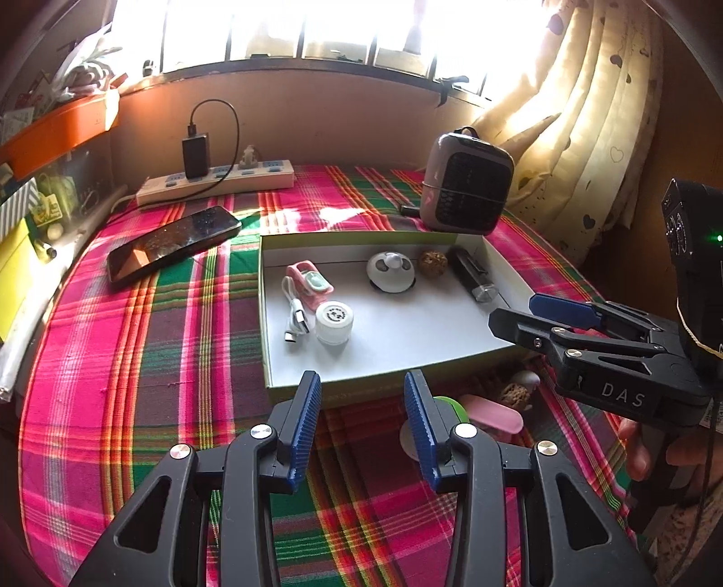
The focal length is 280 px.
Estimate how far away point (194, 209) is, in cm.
31.8
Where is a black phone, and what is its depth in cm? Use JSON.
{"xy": [179, 239], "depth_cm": 24.4}
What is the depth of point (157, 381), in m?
0.151
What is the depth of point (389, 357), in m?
0.199
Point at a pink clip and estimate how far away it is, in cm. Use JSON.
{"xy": [312, 288], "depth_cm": 20.4}
